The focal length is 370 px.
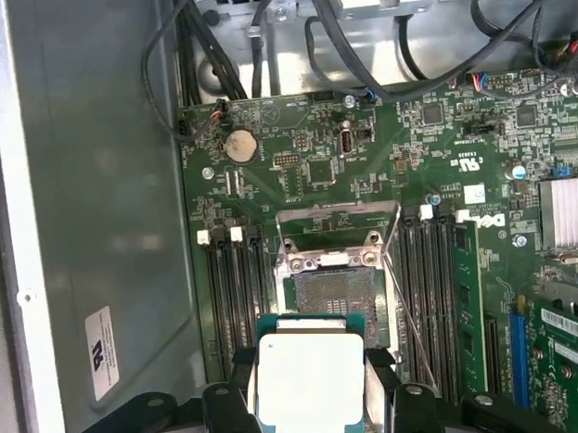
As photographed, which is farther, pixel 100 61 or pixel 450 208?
pixel 450 208

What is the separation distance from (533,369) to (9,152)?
27.7cm

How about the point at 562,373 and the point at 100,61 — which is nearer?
the point at 100,61

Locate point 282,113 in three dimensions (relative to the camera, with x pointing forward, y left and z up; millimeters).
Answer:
(237, 4, 66)

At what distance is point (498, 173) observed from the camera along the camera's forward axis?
0.233 meters

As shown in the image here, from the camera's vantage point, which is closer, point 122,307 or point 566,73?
point 122,307

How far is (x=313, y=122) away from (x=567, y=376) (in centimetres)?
20.1

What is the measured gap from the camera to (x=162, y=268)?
19.9 cm

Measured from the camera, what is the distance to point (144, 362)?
0.166 metres

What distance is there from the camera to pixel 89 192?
5.36 inches

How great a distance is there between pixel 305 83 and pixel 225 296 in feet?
0.500

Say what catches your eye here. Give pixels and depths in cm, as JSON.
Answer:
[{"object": "open socket", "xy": [330, 293], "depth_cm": 23.8}, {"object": "cpu", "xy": [310, 378], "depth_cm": 14.1}]

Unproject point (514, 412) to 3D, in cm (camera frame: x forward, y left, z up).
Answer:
(9.4, -5.9, -5.1)

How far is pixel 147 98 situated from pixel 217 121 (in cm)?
4.9

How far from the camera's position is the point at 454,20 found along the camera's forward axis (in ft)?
0.797

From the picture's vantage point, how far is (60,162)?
0.120m

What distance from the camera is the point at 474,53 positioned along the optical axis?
243 mm

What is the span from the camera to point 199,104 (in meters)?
0.251
